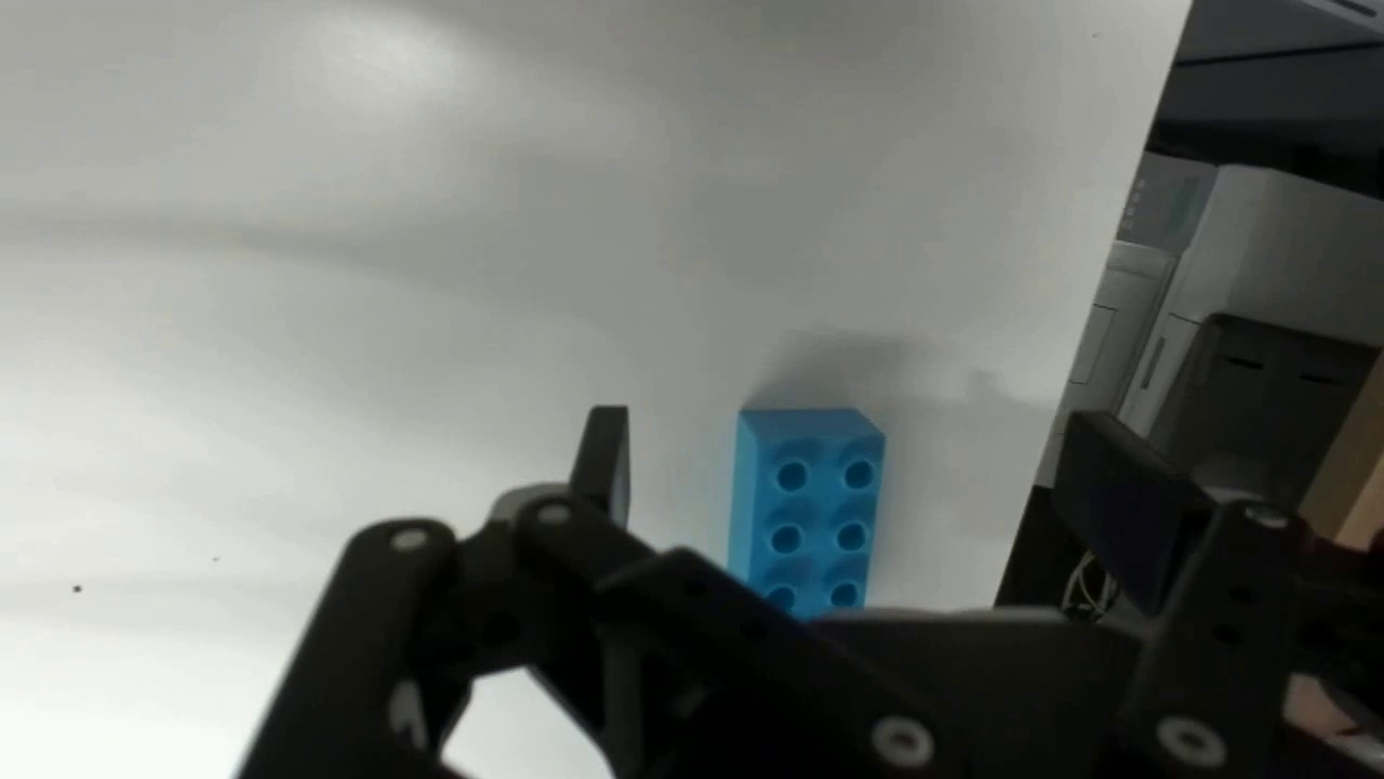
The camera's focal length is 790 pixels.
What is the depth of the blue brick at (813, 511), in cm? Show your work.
Actual size ≈ 3.4 cm
Edges: (731, 506), (876, 516)
Size in pixels = √((876 - 731)² + (516 - 506)²) = 145 px
Distance = focal length · actual size / size in pixels = 790 · 3.4 / 145 = 18.5 cm
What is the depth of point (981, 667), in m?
0.088
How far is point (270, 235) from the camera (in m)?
0.164
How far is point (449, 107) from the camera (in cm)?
16.2
